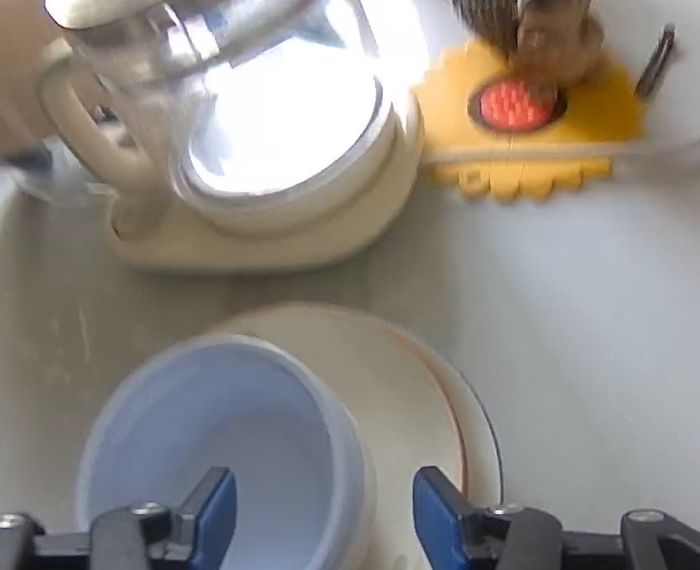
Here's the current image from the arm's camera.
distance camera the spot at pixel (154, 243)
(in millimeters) Roughly 417 millimeters.
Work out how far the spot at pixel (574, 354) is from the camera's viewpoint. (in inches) About 12.6 inches from the camera.
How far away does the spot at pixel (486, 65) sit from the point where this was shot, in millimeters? I'd say 464 millimeters.
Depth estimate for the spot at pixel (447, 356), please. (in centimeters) About 34.1 centimeters from the camera.
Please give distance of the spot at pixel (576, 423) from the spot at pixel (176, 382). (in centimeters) ~19.1 centimeters
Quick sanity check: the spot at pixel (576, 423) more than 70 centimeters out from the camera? No
